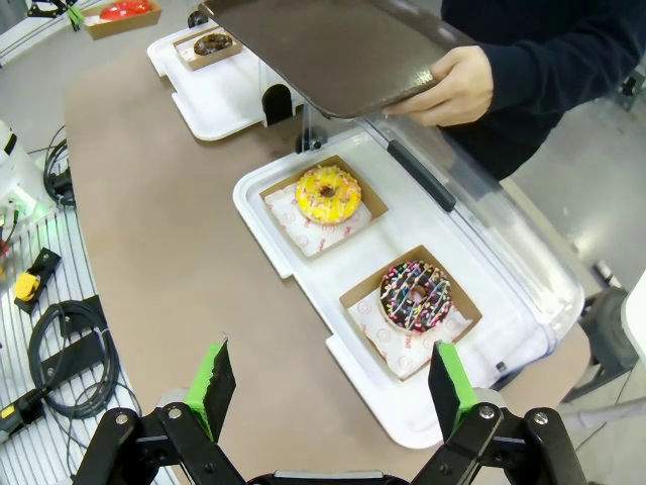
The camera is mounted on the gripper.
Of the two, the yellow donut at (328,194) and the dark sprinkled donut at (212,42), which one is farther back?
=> the dark sprinkled donut
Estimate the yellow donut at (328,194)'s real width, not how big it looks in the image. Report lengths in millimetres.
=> ~94 mm
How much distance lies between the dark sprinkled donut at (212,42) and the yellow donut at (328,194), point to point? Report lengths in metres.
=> ~0.525 m
